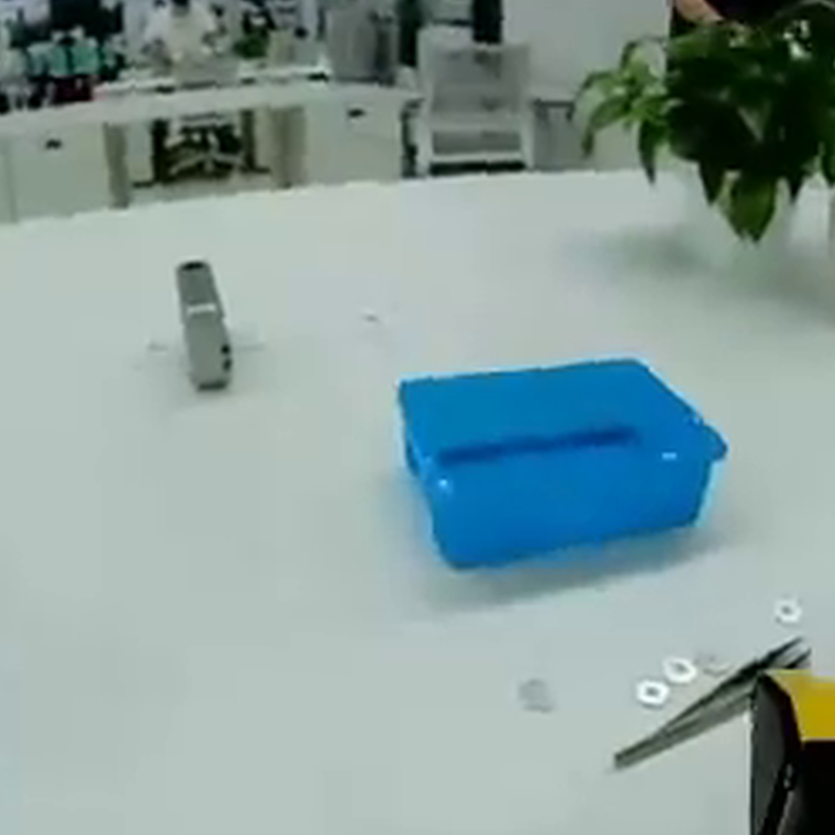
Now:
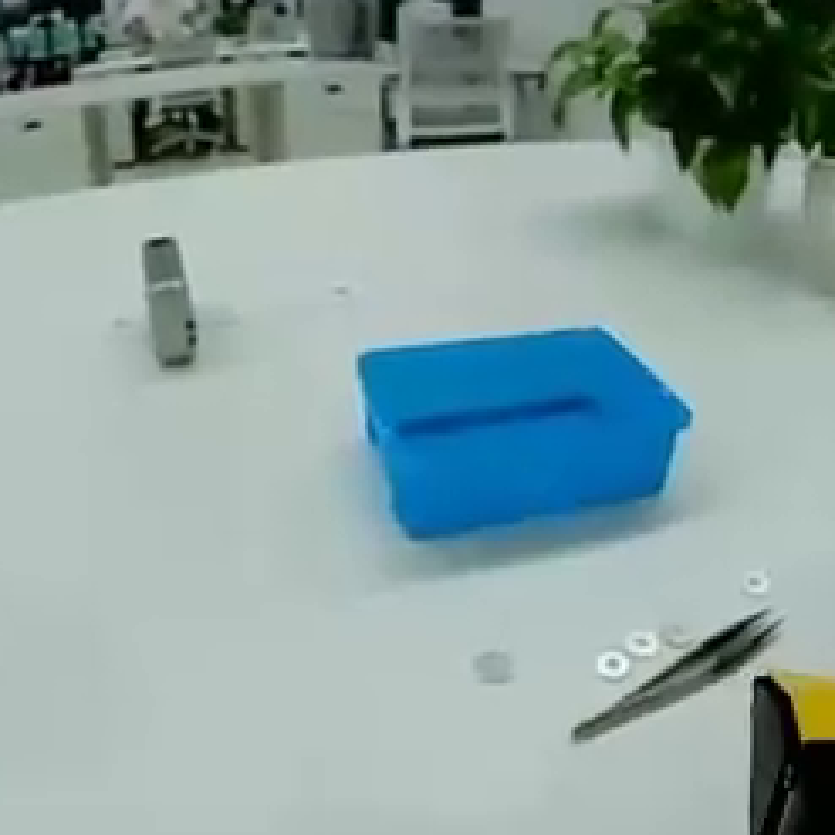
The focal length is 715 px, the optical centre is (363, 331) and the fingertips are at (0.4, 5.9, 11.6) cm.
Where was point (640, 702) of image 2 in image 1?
[681, 728]
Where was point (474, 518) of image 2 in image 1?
[516, 547]
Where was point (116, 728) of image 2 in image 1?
[147, 748]
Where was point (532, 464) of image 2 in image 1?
[571, 495]
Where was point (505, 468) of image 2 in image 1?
[545, 498]
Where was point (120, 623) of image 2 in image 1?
[154, 647]
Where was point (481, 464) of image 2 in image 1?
[520, 493]
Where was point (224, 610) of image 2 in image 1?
[263, 637]
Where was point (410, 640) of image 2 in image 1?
[444, 668]
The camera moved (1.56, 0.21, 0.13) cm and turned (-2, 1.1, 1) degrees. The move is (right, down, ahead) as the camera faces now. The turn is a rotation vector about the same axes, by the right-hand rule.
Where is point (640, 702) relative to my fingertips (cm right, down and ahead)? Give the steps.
Match in image 1: (681, 728)
Lens distortion: too large to triangulate
Estimated depth ~ 25.5 cm
Right of the camera ~ 11.6 cm
Down from the camera ~ 15.6 cm
From the fingertips = (right, down, depth) - fingertips = (11.6, 15.6, 25.5) - (0.4, 5.9, 11.6) = (11.2, 9.7, 13.9) cm
Would closing now pinch that exact spot? no
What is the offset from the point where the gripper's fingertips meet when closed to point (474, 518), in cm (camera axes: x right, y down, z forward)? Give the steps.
Match in image 1: (516, 547)
Lens distortion: too large to triangulate
Estimated depth ~ 35.8 cm
Right of the camera ~ 5.8 cm
Down from the camera ~ 9.7 cm
From the fingertips = (right, down, depth) - fingertips = (5.8, 9.7, 35.8) - (0.4, 5.9, 11.6) = (5.4, 3.8, 24.2) cm
Would closing now pinch that exact spot? no
